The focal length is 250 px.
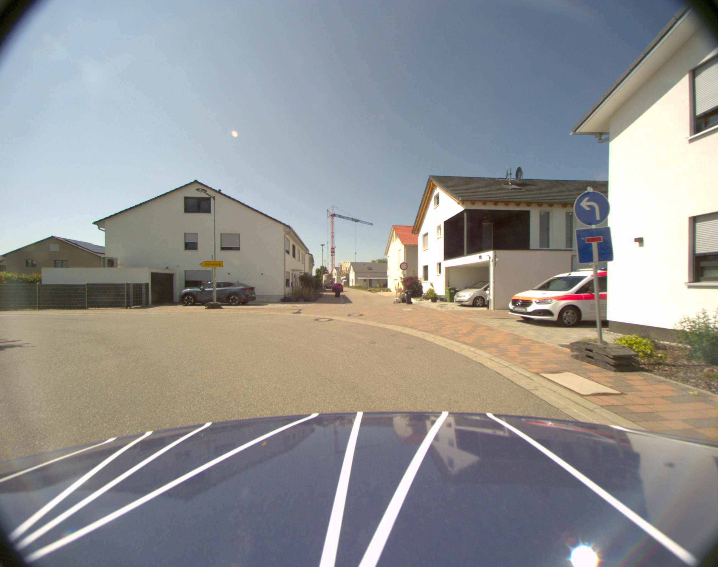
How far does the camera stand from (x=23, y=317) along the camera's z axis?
12.3 meters

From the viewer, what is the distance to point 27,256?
41.8m

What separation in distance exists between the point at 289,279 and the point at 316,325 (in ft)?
45.0

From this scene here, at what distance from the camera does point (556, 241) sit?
15745mm

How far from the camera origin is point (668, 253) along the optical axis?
216 inches

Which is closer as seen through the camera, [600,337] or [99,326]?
[600,337]

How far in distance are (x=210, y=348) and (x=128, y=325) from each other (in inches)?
249

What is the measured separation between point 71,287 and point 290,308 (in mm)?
12056

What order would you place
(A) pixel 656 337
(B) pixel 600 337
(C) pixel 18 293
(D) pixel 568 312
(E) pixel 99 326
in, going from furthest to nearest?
(C) pixel 18 293
(E) pixel 99 326
(D) pixel 568 312
(B) pixel 600 337
(A) pixel 656 337

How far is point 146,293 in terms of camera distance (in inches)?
626

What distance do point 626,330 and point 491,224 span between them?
14035 millimetres

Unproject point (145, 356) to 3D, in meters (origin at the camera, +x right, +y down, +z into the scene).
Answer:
(-5.07, 1.66, 5.95)

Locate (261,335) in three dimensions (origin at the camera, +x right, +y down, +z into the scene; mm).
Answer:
(-3161, 1586, 8089)

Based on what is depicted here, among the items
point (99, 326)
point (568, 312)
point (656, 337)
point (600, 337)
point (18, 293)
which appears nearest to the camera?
point (656, 337)

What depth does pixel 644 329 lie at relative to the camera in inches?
234

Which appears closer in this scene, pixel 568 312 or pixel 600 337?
pixel 600 337

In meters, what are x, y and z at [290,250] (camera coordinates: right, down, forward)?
(-6.30, -3.18, 22.67)

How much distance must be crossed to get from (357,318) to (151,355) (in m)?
7.12

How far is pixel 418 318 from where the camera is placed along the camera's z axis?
1073 centimetres

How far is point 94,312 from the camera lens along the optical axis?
1357 centimetres

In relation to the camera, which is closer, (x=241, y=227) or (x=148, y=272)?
(x=148, y=272)

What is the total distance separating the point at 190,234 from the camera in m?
19.1

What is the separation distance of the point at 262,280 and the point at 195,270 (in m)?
4.92
